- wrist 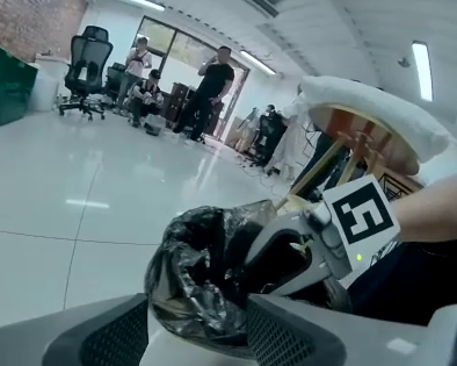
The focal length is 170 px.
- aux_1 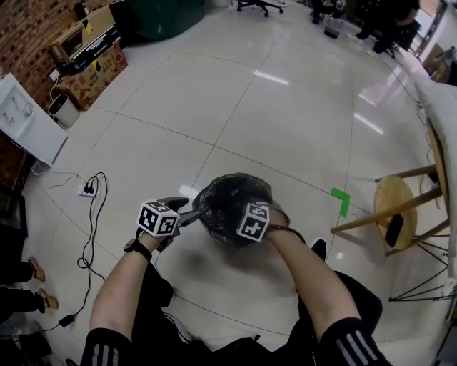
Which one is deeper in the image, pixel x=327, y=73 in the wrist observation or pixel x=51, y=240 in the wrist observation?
Pixel x=327, y=73 in the wrist observation.

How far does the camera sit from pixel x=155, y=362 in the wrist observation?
0.219 m.

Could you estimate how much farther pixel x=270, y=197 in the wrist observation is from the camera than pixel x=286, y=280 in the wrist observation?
1.786 m.

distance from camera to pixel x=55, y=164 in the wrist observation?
0.661 m.

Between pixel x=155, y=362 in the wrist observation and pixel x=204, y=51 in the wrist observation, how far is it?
5.870 m.

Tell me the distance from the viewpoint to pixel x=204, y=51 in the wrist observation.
4.444 m.

